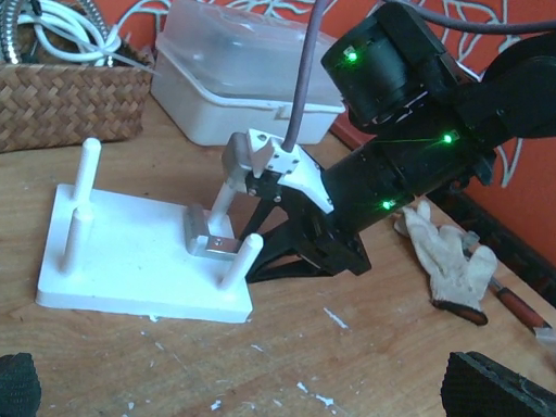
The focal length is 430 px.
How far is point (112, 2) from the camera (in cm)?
54.0
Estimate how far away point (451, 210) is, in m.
0.72
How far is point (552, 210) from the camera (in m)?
0.64
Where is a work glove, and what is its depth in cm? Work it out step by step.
Location: (459, 279)
Edges: (394, 226), (483, 293)
Size in the image = √((483 − 394)² + (293 − 226)²) = 111 px
True size ≈ 13.3 cm
Distance from the camera = focal length × true size / size in the image = 430 × 13.3 / 111 = 51.5 cm
